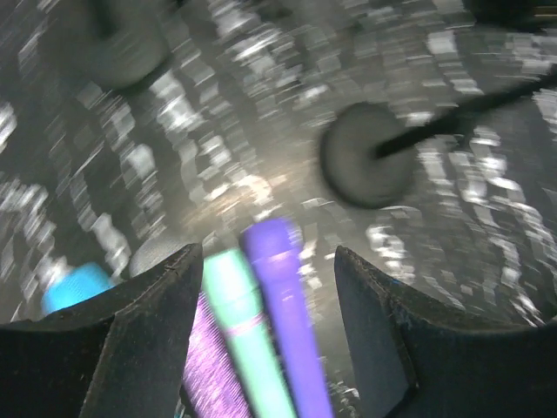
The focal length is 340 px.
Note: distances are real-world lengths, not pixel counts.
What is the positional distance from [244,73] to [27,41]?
20.3cm

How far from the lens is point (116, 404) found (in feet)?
0.236

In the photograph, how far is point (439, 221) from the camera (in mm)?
382

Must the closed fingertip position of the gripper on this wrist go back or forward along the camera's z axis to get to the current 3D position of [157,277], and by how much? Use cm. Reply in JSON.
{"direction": "back", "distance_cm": 4.7}

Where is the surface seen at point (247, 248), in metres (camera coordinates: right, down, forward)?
(-0.021, 0.032, 0.300)

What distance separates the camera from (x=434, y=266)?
376mm

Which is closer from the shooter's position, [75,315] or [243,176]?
[75,315]

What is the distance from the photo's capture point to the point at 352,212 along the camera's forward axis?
36.2 cm

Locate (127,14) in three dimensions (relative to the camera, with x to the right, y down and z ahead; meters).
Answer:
(-0.137, -0.187, 0.319)

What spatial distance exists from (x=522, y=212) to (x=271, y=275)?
32.7 centimetres

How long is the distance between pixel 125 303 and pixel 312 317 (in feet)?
0.932

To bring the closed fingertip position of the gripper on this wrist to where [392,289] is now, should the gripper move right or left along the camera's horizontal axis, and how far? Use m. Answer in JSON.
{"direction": "right", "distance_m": 0.036}

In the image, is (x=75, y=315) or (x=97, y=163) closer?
(x=75, y=315)

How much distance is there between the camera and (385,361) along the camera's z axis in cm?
8.4

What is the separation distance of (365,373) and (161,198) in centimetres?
26.6

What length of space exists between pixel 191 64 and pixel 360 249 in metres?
0.257

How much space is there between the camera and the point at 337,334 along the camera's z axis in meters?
0.346

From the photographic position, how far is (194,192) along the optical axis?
0.331 metres

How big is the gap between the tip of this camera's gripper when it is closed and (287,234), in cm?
16.0

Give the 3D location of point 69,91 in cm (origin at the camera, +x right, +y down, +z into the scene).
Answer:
(-19.0, -11.2, 31.6)

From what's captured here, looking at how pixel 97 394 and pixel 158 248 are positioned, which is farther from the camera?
pixel 158 248

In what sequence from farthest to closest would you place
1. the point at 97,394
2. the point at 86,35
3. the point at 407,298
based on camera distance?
the point at 86,35 → the point at 407,298 → the point at 97,394

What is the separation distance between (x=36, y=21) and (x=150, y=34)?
0.104 m

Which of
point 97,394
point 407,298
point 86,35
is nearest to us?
point 97,394

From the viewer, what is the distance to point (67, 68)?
0.317 m

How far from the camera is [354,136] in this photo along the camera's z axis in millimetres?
371

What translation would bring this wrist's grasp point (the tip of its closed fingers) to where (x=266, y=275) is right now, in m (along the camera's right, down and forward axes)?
(-0.003, 0.037, 0.148)
